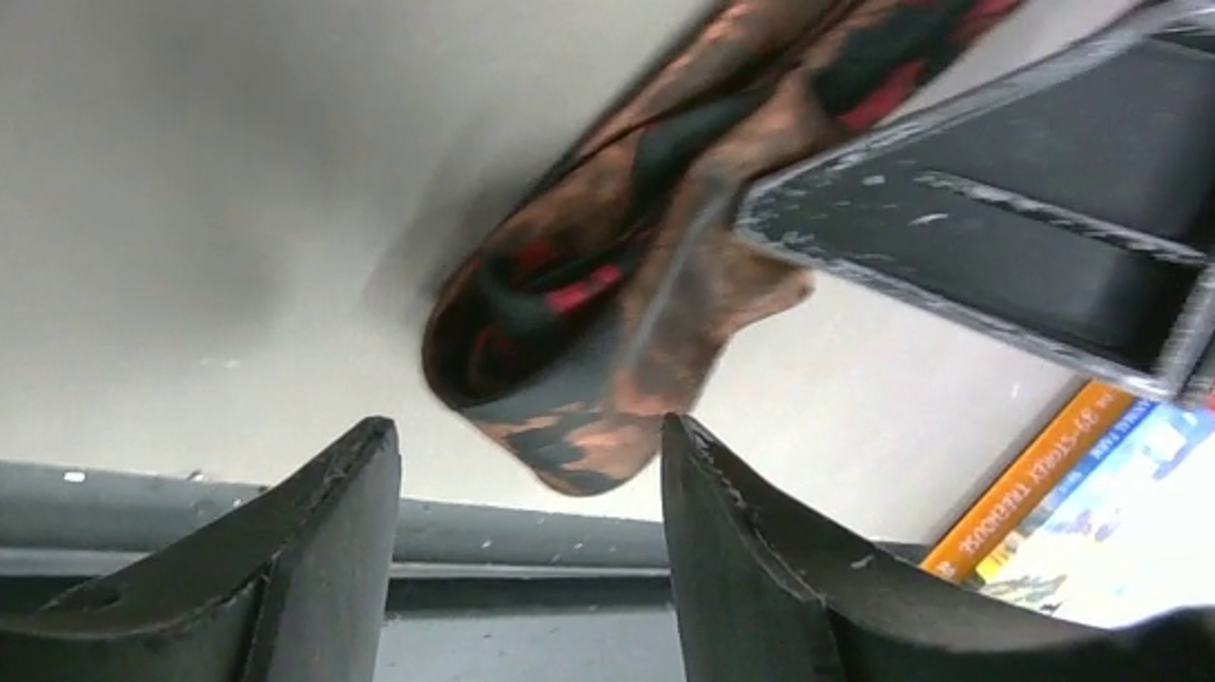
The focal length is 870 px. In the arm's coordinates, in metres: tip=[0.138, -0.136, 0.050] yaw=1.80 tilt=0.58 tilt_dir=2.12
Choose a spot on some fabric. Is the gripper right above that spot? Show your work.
Fabric: at (585, 324)
Spot straight below the gripper: (464, 352)
Offset right in the image ≈ 0.021 m
Offset up in the image ≈ 0.004 m
Image right, in the arm's axes = (cos(yaw), sin(yaw)) = (cos(1.80), sin(1.80)) = (-0.227, 0.974)
Image up, in the arm's axes = (-sin(yaw), cos(yaw)) = (-0.974, -0.227)
Move = offset right × image right + offset up × image up = 0.021 × (-0.227, 0.974) + 0.004 × (-0.974, -0.227) = (-0.009, 0.020) m
New position = tip + move = (0.138, -0.136) + (-0.009, 0.020) = (0.129, -0.116) m
Length of the move = √((-0.009)² + 0.020²) = 0.022 m
Lined up (within 0.02 m)? 0.022 ≥ 0.02, so no
